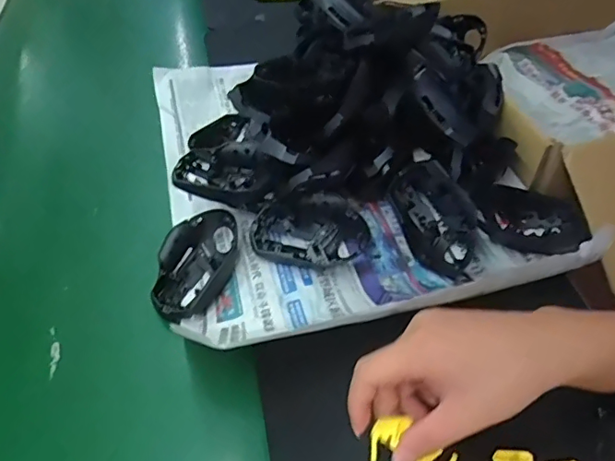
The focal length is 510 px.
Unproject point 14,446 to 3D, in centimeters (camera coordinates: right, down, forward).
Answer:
(-24.0, 17.7, 42.1)

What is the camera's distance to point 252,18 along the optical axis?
0.924 m

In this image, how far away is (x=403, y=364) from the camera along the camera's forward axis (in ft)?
1.067

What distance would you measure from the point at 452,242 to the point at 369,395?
9.13 inches

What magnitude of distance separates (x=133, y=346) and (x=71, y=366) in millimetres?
57

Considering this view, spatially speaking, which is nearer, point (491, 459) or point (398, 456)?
point (398, 456)

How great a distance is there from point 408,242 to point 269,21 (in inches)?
22.36

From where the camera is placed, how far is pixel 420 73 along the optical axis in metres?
0.491

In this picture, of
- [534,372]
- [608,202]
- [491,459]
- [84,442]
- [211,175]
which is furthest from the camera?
[608,202]

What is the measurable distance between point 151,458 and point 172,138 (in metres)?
0.403

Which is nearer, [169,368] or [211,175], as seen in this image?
[169,368]

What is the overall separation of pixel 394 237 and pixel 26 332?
37.2 cm

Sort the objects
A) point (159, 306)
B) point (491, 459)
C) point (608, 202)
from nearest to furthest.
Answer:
point (491, 459) < point (159, 306) < point (608, 202)

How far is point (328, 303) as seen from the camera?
0.472m

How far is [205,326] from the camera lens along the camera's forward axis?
1.551 ft

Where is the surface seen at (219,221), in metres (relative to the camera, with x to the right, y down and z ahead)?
(-0.090, -0.009, 0.531)

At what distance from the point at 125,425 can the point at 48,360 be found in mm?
102

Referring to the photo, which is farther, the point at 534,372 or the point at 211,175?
the point at 211,175

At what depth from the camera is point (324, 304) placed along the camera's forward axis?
471 millimetres

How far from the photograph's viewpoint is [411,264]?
20.04 inches

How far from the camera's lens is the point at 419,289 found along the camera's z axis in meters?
0.478

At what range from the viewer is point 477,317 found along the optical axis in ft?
1.098

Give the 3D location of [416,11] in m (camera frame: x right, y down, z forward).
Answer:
(0.120, -0.241, 0.566)
